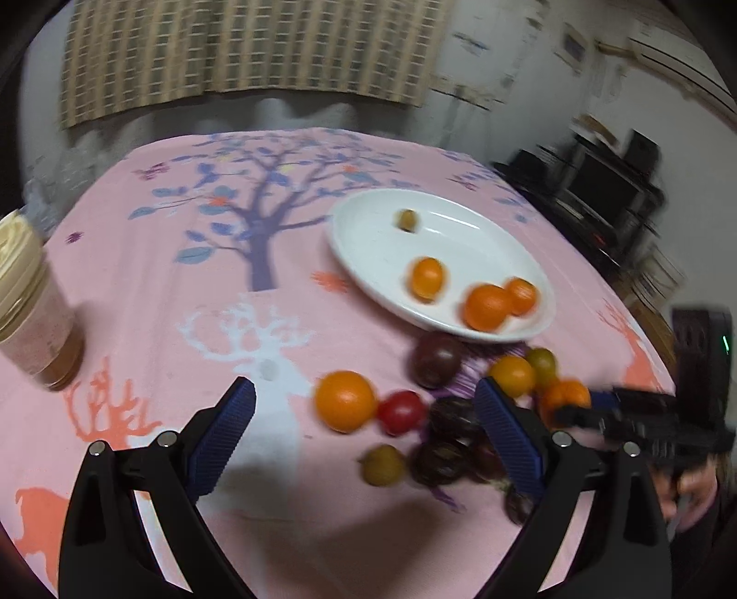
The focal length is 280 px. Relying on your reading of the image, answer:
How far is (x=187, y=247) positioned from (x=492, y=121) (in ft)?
4.656

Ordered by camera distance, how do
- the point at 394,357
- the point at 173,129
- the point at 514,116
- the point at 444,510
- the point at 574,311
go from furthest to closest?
the point at 514,116, the point at 173,129, the point at 574,311, the point at 394,357, the point at 444,510

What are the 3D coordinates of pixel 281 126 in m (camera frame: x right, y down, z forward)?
(-0.311, -0.667, 0.884)

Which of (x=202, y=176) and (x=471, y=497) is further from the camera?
(x=202, y=176)

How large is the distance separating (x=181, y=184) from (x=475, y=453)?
0.469 meters

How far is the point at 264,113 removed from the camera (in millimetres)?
824

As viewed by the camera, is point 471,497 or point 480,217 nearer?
point 471,497

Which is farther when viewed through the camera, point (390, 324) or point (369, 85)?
point (369, 85)

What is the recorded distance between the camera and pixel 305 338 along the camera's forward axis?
8.16 inches

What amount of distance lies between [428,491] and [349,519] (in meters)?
0.052

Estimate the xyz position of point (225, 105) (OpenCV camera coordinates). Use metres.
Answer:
(-0.500, -0.713, 0.745)

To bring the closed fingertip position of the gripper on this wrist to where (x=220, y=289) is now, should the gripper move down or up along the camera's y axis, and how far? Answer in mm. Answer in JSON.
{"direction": "up", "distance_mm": 47}

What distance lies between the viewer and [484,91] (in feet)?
3.095

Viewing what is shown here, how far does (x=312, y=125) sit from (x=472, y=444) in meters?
1.123

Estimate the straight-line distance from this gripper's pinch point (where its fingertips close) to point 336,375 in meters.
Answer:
0.036

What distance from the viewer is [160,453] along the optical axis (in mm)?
56

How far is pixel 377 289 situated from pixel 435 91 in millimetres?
1178

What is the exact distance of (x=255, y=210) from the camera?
12.28 inches

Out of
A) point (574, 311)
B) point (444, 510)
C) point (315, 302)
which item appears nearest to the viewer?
point (444, 510)

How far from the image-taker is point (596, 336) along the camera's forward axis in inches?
11.10

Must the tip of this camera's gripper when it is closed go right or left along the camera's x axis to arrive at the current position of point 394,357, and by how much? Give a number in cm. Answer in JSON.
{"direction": "right", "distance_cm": 2.3}

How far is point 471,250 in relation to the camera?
0.344 m

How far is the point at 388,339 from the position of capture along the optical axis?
0.220 meters

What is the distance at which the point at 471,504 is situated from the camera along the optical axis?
14.0 centimetres

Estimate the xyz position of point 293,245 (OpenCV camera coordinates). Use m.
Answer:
(-0.072, -0.059, 0.278)

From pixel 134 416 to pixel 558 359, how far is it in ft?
1.227

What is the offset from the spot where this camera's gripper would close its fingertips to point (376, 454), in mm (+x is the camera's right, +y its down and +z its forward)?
(7, 50, 13)
